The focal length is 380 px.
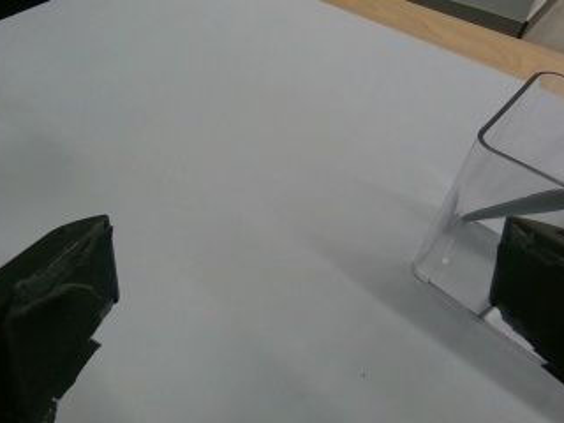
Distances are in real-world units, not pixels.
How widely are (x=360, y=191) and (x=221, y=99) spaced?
14.6 cm

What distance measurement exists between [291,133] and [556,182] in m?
0.193

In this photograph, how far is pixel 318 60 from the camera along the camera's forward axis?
353mm

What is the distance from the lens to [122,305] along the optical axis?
0.213 m

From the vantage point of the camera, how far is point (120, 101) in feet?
1.064

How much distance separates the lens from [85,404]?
0.183 meters

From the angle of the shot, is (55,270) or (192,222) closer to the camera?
(55,270)

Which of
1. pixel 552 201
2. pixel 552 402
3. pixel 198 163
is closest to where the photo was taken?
pixel 552 201

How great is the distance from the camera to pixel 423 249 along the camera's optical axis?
0.694 feet

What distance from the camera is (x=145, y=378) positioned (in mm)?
190

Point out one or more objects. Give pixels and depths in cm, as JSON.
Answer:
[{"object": "brush", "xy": [561, 200], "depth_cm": 13.2}]

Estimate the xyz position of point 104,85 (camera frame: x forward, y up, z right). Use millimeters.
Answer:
(339, 114, -160)

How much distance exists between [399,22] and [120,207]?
361 mm

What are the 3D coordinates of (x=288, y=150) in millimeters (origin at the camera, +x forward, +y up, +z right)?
(284, 45, 4)

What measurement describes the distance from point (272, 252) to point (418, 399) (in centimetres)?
10.7

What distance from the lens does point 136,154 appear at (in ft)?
0.936

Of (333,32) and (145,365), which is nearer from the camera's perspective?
(145,365)

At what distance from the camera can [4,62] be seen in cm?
36.4
